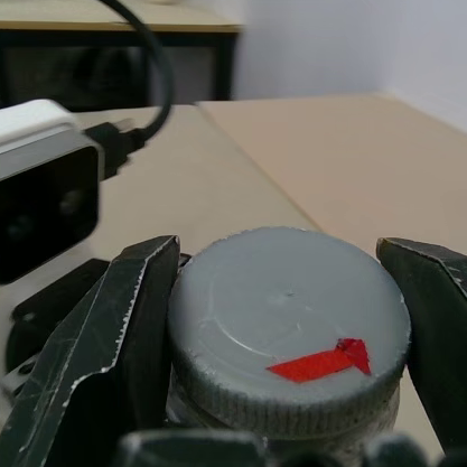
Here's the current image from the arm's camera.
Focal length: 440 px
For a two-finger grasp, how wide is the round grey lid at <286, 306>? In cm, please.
It's about 4.1 cm across.
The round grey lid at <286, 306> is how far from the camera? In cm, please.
I'd estimate 7.8 cm.
